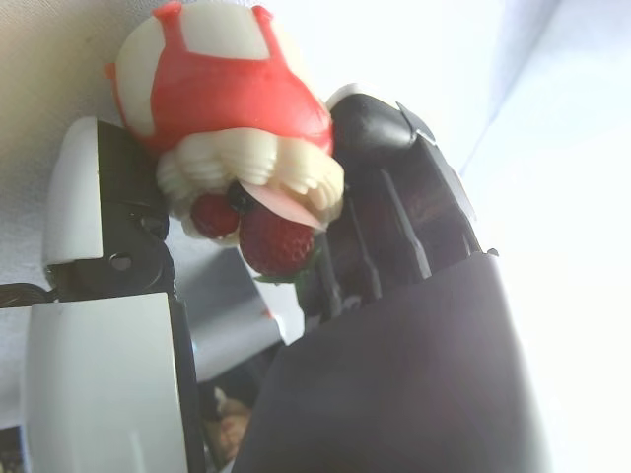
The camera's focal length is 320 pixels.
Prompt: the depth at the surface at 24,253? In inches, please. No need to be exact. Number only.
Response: 6

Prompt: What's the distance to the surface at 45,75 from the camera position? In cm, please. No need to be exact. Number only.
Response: 9

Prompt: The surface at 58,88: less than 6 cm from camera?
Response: no

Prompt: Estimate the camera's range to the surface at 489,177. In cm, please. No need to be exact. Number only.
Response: 35

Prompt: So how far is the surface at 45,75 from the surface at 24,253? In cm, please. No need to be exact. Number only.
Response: 9

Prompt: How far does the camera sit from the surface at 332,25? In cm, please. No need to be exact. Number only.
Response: 13

